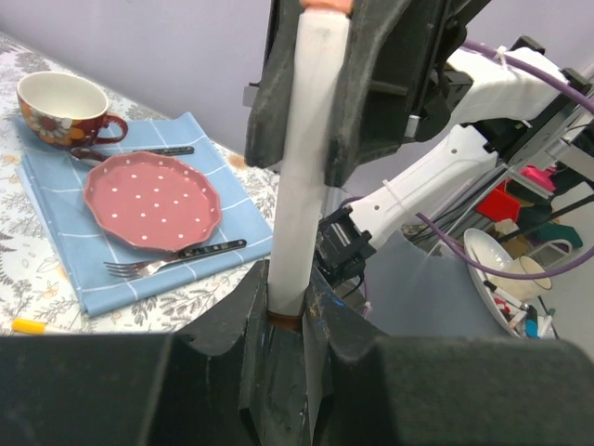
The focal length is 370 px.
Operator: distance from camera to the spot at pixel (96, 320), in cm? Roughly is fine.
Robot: roughly 42 centimeters
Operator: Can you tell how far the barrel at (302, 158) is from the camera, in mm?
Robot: roughly 92 millimeters
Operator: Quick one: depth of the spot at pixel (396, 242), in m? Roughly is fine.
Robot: roughly 0.79 meters
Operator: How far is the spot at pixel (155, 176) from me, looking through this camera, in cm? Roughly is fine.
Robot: roughly 59 centimeters
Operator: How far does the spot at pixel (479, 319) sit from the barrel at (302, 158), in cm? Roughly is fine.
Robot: roughly 79 centimeters
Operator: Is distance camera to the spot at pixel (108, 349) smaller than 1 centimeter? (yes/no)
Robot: no
